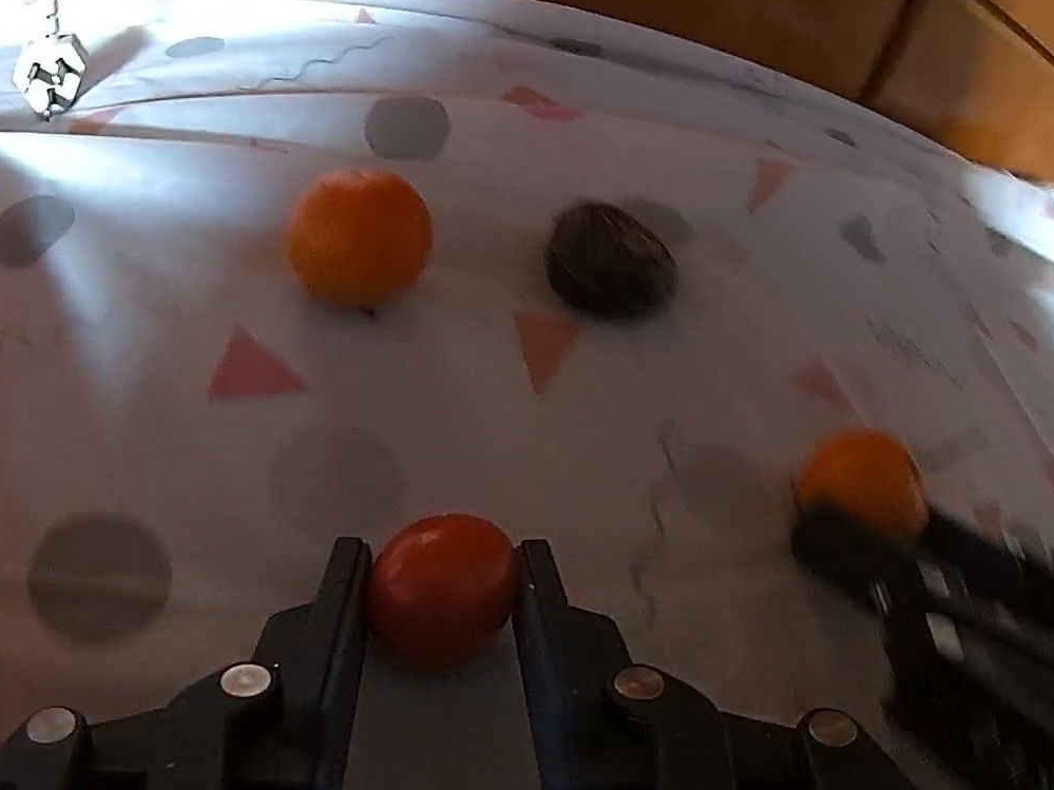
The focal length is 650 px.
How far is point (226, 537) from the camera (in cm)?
12.6
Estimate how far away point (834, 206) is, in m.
0.265
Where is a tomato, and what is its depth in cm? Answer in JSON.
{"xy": [440, 591], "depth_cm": 10.1}
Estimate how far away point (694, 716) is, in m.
0.069
